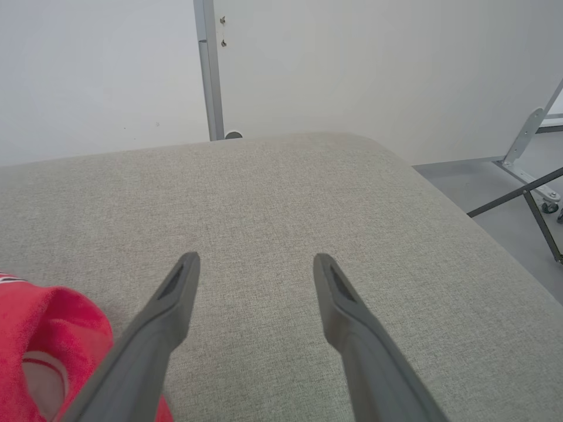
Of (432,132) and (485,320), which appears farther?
(432,132)

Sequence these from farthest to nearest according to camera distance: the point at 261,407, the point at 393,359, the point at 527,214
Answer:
the point at 527,214
the point at 261,407
the point at 393,359

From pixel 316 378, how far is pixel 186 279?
0.422ft

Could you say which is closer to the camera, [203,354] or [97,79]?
[203,354]

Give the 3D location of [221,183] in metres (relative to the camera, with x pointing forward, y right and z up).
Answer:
(0.312, -0.066, 0.031)

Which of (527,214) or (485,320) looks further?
(527,214)

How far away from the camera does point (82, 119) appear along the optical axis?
50.1cm

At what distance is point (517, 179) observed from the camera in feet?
3.27

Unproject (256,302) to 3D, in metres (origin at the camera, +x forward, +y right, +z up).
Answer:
(0.207, -0.018, -0.066)

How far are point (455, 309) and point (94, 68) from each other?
599mm

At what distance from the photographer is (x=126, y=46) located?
450 millimetres

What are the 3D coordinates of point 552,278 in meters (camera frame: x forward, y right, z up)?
(0.695, 0.620, -0.154)

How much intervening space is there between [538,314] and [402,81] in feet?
2.01

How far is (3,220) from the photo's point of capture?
0.789ft

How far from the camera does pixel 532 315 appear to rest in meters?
0.23

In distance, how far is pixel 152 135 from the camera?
0.56 metres

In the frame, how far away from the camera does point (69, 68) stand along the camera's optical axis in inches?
17.45

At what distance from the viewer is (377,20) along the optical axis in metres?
0.59

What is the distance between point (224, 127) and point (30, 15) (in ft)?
1.25

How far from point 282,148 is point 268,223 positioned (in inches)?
6.42

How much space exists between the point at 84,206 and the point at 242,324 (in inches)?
7.78

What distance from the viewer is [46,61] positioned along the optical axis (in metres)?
0.43

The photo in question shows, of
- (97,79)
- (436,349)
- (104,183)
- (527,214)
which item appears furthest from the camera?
(527,214)
